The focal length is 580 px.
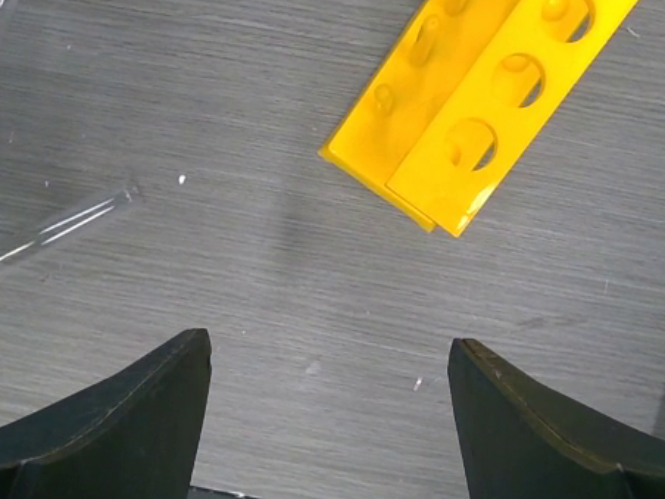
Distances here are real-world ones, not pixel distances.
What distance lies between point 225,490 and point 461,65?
0.948ft

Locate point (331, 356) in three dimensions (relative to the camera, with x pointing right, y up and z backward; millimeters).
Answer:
(0, -65, -348)

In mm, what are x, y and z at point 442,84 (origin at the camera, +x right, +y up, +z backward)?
(57, 86, -306)

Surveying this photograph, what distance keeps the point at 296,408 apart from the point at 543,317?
0.16 meters

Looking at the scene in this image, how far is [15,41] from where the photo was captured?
13.10 inches

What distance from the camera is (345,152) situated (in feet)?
1.05

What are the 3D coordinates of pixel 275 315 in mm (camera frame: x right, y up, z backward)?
(-34, -40, -346)

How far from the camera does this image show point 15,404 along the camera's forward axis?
0.36 metres

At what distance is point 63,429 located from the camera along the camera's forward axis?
8.4cm

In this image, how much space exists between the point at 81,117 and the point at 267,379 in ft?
0.62

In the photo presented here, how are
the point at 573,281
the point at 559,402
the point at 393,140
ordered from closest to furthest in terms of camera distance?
the point at 559,402, the point at 393,140, the point at 573,281

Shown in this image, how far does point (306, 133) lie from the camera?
33.4cm

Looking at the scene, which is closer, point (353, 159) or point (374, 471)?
point (353, 159)

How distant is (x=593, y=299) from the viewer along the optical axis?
0.34 metres

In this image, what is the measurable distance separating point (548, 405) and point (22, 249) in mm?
336

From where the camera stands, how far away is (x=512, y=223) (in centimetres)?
33.6

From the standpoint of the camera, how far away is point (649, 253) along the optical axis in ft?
1.10

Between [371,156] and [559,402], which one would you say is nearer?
[559,402]

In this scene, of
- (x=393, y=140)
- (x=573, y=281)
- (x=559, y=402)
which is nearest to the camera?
(x=559, y=402)

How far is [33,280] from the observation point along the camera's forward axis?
348 millimetres

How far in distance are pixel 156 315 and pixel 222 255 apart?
2.19 inches

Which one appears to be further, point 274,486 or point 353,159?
point 274,486

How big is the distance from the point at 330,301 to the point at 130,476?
0.25 meters
